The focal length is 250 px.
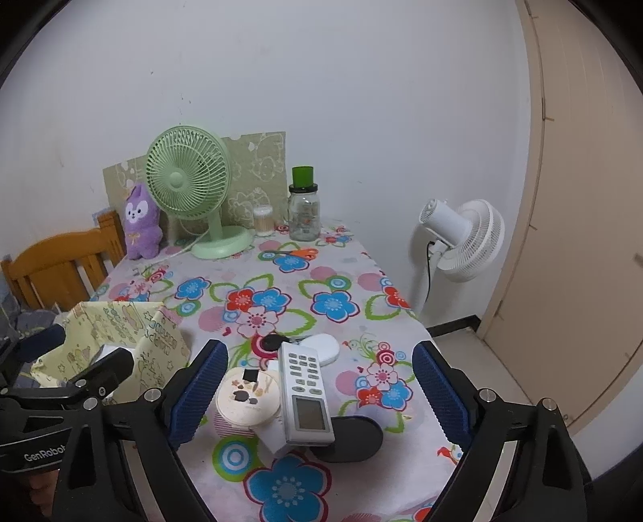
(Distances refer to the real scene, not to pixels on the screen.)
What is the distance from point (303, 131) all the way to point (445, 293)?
0.95 m

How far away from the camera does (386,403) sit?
10.11 inches

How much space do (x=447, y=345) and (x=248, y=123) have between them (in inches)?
54.23

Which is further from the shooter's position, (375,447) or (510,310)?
(510,310)

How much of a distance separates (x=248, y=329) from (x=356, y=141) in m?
0.60

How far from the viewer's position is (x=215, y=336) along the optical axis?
35.0 centimetres

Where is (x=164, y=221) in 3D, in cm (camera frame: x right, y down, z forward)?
(-48.2, -16.5, 64.7)

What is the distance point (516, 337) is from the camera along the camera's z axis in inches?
37.35

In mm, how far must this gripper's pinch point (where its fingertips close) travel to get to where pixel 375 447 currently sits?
152

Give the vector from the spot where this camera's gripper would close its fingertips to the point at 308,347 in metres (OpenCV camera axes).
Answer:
(-0.014, 0.050, 0.157)

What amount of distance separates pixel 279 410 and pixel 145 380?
14.6cm

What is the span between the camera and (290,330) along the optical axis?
1.200 ft

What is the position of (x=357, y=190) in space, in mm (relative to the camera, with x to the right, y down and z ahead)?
(119, -265, 736)

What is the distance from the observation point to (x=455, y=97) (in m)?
0.60

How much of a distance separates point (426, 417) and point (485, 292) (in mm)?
1187

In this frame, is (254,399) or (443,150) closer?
(254,399)

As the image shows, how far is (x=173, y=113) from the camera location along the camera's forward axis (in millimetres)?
491

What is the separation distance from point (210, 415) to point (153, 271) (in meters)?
0.44

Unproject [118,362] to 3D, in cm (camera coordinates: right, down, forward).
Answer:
(-11.8, 5.1, 10.2)

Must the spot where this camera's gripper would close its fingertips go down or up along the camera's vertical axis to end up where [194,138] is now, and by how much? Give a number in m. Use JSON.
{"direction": "up", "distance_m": 0.304}

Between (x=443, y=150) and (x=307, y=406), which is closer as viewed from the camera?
(x=307, y=406)

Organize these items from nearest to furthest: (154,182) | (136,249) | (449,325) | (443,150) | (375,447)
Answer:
(375,447) → (154,182) → (136,249) → (443,150) → (449,325)

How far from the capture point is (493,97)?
1.953 ft

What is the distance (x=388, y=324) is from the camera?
37.1cm

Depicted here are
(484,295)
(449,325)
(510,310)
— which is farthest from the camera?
(449,325)

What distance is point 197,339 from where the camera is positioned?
1.118 feet

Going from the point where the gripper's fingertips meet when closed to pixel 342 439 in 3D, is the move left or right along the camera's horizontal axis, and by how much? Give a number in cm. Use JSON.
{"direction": "right", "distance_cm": 2.1}
